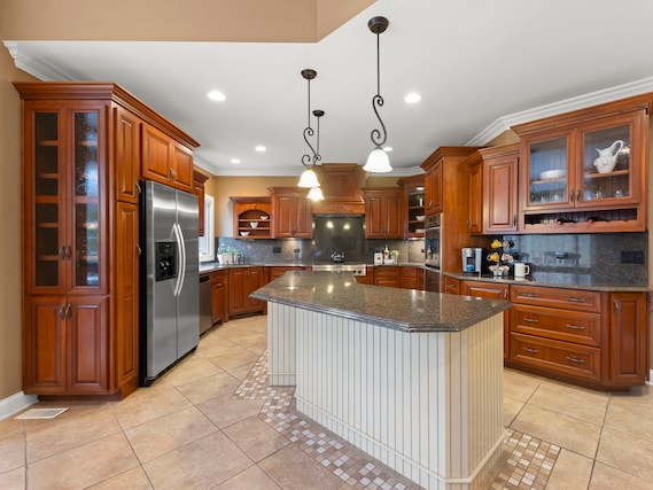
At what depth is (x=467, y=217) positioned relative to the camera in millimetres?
3833

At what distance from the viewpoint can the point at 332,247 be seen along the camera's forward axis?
6.00 m

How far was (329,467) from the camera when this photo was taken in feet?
5.71

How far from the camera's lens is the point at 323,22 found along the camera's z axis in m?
2.15

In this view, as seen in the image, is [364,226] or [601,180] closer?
[601,180]

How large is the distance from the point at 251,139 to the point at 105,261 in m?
2.55

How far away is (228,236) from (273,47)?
13.6 ft

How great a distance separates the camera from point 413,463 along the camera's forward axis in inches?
62.5

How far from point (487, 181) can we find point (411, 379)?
274cm

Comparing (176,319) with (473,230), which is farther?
(473,230)

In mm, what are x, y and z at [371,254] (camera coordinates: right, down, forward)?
(898, 182, 6038)

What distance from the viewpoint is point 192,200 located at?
11.3ft

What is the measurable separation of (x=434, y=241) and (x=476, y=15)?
277 cm

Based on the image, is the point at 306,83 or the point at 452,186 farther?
the point at 452,186

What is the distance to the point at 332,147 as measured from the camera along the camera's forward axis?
4.64 m

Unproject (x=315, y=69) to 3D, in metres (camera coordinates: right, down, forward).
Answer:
(-0.09, -1.45, 2.54)

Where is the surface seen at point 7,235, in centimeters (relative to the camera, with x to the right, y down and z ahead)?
(-235, -7, 236)

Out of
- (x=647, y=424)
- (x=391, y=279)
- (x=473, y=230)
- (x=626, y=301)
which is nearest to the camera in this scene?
(x=647, y=424)

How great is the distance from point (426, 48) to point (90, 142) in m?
2.68

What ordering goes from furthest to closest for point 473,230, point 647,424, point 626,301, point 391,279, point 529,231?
point 391,279 → point 473,230 → point 529,231 → point 626,301 → point 647,424

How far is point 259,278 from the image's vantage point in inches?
211

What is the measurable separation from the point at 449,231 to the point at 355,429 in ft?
9.00

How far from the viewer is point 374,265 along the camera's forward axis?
5.40 meters
